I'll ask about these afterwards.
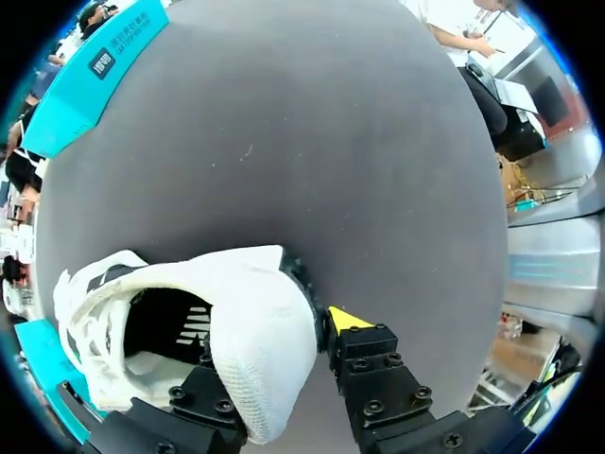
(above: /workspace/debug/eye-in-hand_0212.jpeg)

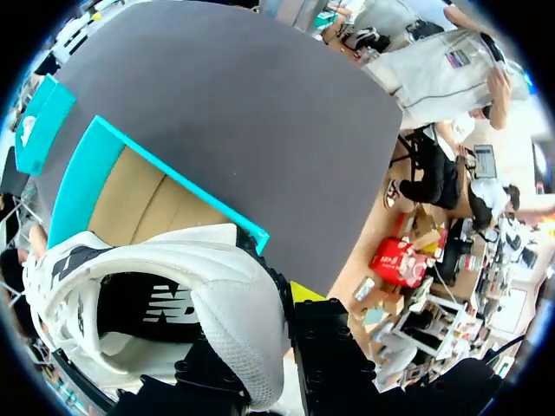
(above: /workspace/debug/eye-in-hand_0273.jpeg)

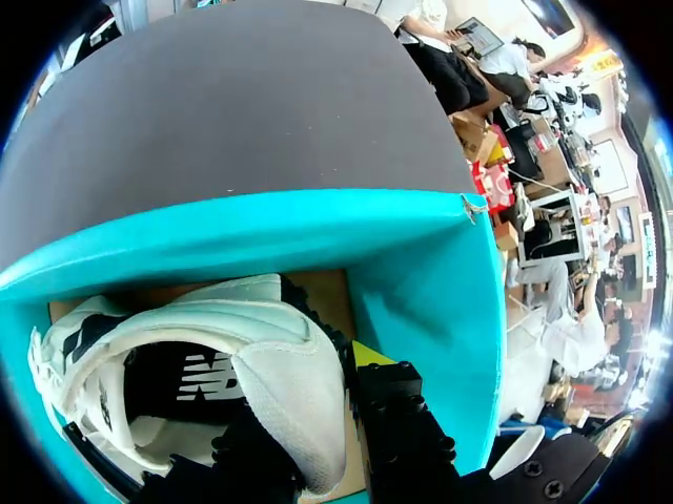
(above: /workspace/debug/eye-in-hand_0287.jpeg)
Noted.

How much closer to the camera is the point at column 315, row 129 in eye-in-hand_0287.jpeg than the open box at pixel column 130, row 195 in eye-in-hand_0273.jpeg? 9.3 centimeters.
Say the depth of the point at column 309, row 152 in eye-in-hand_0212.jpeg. About 16.4 centimeters.
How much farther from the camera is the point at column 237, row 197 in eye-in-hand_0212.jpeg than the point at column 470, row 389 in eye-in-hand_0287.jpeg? 9.1 centimeters.
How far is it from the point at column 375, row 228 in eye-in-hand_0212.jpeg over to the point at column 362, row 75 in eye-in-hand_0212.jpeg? About 18.4 centimeters.
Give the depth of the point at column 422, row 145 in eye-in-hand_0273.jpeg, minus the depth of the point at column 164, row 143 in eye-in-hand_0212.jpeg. 85.5 centimeters.
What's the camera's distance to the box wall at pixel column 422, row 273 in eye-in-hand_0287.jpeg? About 9.5 centimeters.
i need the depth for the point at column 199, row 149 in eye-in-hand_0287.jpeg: About 16.5 centimeters.
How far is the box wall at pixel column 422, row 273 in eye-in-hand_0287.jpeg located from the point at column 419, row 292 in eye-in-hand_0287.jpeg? About 1.0 centimeters.
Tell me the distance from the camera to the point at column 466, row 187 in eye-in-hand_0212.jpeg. About 17.0 centimeters.
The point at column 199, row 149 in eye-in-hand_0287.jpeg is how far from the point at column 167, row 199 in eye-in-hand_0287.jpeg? About 5.6 centimeters.
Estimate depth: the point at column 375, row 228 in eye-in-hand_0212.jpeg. About 16.1 centimeters.
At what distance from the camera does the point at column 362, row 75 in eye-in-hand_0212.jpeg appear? About 17.6 centimeters.
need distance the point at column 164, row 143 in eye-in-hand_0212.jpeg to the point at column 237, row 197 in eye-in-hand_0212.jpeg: About 11.3 centimeters.
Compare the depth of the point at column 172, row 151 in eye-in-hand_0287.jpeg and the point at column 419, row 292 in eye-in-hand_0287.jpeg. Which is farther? The point at column 172, row 151 in eye-in-hand_0287.jpeg.
